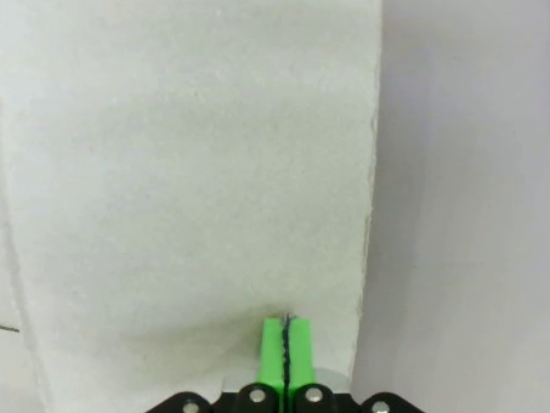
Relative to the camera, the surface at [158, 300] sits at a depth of 14.3 cm.
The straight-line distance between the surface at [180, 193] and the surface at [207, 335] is 5.1 cm.
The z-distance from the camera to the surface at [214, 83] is 12.4 cm.
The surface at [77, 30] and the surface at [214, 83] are 4.5 cm apart.
